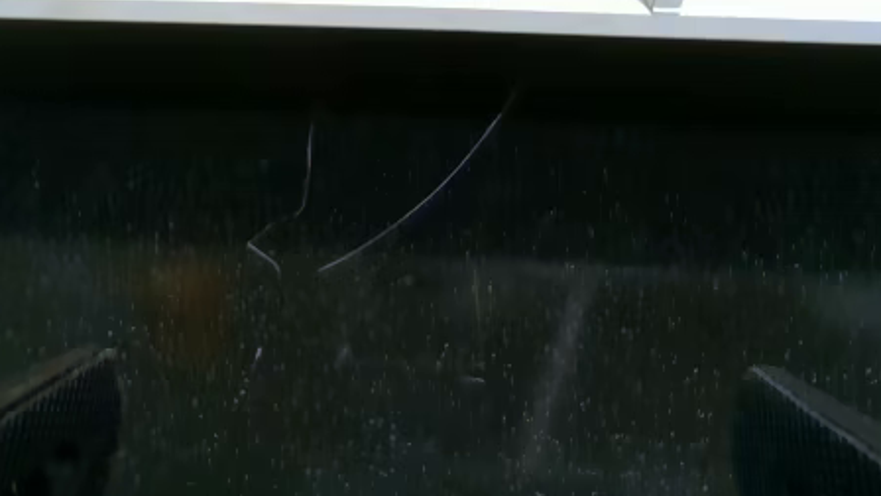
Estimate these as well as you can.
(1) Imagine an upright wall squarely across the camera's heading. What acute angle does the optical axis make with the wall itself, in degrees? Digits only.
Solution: 43
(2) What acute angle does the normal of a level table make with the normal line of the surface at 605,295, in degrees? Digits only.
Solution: 0
